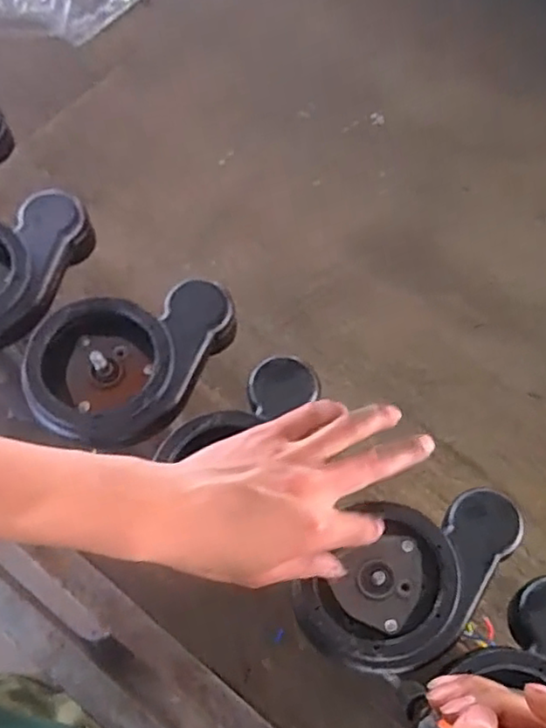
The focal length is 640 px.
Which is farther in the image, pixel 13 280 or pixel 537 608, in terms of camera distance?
pixel 13 280

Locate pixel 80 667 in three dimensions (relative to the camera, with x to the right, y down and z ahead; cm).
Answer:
(-17.8, 28.3, 56.4)

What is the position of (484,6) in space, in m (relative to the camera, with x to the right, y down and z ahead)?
(0.293, -0.463, 0.962)

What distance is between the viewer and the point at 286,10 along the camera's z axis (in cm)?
98.5

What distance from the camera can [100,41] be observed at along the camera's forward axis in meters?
0.975

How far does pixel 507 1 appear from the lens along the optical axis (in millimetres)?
976

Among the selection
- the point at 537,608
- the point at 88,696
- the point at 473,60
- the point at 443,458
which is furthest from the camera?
the point at 473,60

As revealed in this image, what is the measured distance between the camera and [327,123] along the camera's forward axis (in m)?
0.883

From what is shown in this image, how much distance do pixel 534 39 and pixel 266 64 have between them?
1.181 feet

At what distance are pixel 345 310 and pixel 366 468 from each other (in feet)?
1.272

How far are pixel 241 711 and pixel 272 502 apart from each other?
300 mm

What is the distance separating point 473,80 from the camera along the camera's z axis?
89.9cm

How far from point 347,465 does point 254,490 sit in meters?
0.059

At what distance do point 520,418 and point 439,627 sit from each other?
0.333 meters

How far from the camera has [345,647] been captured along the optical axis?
39.1 centimetres

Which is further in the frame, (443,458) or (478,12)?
(478,12)

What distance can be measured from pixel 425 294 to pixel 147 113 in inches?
16.66

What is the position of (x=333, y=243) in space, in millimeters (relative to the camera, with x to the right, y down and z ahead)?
(75, -129, 785)

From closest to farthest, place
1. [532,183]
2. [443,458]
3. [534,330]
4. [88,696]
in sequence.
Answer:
[88,696] < [443,458] < [534,330] < [532,183]

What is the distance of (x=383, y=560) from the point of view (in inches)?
16.68

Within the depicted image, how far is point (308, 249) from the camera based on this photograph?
0.785 metres

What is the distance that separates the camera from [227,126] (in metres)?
0.897

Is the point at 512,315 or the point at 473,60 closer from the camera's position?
the point at 512,315
